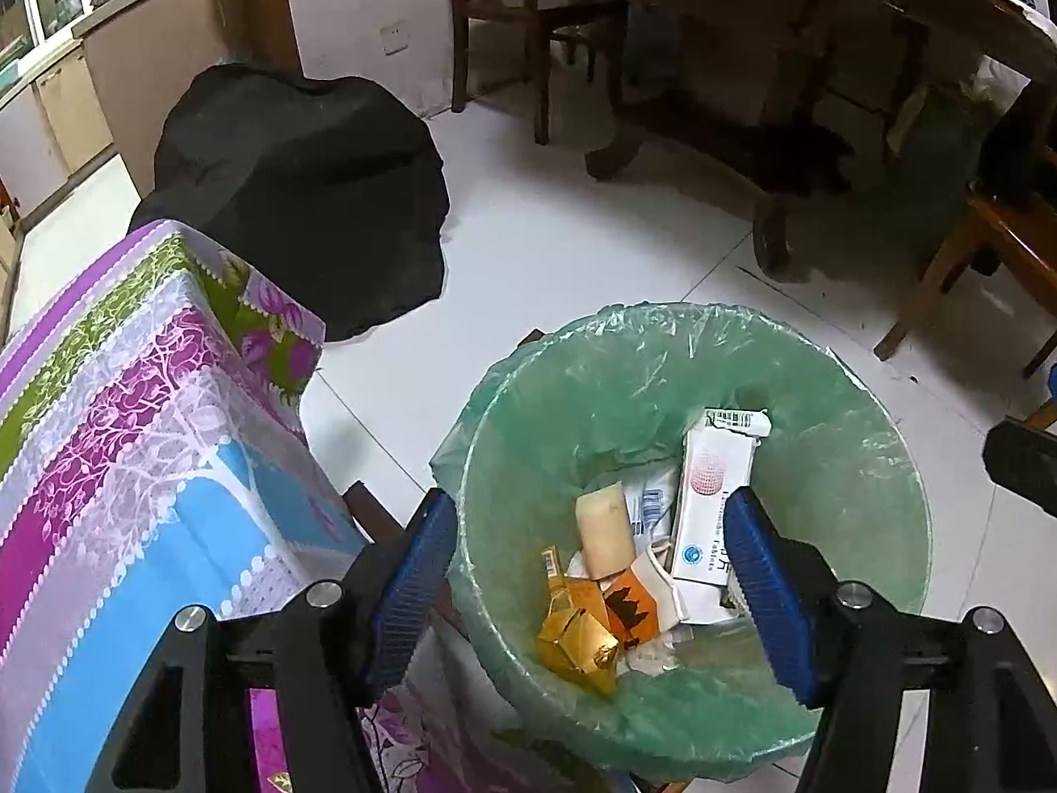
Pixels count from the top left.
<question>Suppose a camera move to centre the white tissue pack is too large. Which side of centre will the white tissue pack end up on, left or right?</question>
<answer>left</answer>
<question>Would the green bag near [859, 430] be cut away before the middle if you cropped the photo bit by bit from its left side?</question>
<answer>no</answer>
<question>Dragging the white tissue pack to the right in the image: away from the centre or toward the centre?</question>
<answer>away from the centre</answer>
